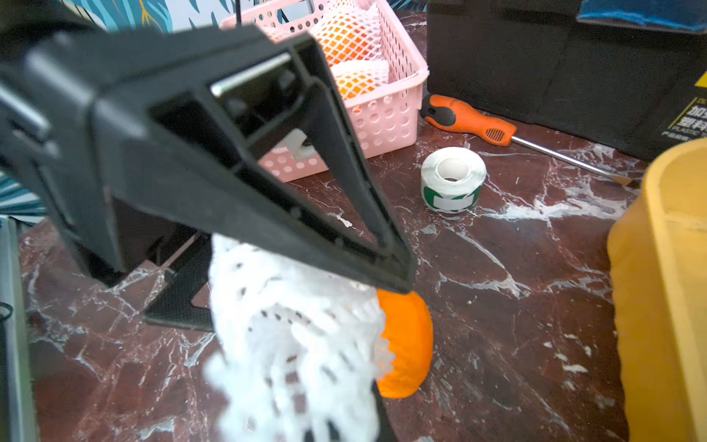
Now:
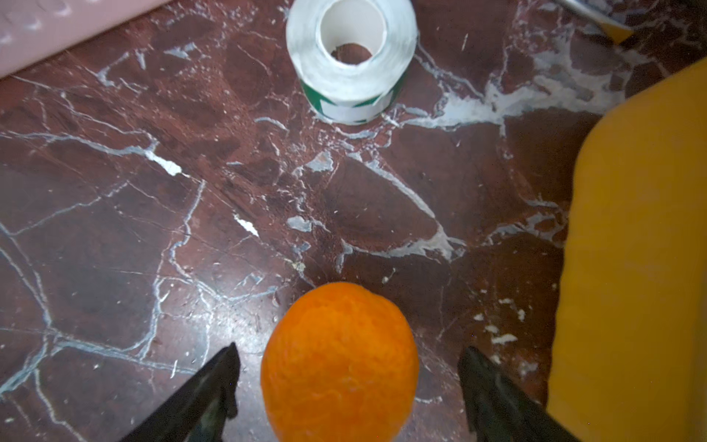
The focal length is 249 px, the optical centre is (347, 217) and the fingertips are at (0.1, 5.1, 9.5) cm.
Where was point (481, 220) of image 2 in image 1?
[541, 274]
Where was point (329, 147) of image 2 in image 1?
[434, 222]
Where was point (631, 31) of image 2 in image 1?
[630, 179]
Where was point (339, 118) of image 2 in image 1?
[442, 208]
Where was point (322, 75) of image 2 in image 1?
[437, 184]
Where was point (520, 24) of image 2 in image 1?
[552, 174]
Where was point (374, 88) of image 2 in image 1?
[464, 190]
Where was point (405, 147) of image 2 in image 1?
[482, 227]
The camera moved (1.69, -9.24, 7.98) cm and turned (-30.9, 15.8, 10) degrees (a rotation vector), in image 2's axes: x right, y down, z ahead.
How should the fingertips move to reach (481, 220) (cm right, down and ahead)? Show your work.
In image 1: (541, 274)
Lens distortion: small
With the camera's turn undone = (541, 274) rotated by (30.9, -15.8, -10) degrees = (450, 111)
Shift in y = 111 − 220 = -109 px
Pixels from centre = 111 − 217 = -106 px
Depth = (focal length × move down − pixels from centre × move ahead) / shift = (249 × (-9.24) − (-106) × 7.98) / (-109) = (-2300.76 − (-845.88)) / (-109) = -1454.88 / (-109) = 13.3 cm
Right of the camera = (x − centre x) × depth / focal length = (481 − 347) × 13.3 / 249 = 7.2 cm
Down from the camera = (y − centre y) × depth / focal length = (220 − 217) × 13.3 / 249 = 0.2 cm
From the fingertips = (right, down, depth) − fingertips = (7.2, 0.2, 13.3) − (0.1, 5.1, 9.5) = (7.1, -4.9, 3.8) cm
Between the fingers? no
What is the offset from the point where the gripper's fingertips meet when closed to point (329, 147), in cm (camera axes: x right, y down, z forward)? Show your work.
In image 1: (434, 222)
Lens distortion: small
With the camera's turn undone = (434, 222) rotated by (30.9, -15.8, -10) degrees = (355, 67)
Shift in y = 67 − 147 = -80 px
Pixels from centre = 67 − 217 = -150 px
Depth = (focal length × move down − pixels from centre × move ahead) / shift = (249 × (-9.24) − (-150) × 7.98) / (-80) = (-2300.76 − (-1197)) / (-80) = -1103.76 / (-80) = 13.8 cm
Right of the camera ≈ -1.0 cm
Down from the camera ≈ -3.6 cm
From the fingertips = (right, down, depth) − fingertips = (-1.0, -3.6, 13.8) − (0.1, 5.1, 9.5) = (-1.1, -8.7, 4.3) cm
Between the fingers? no
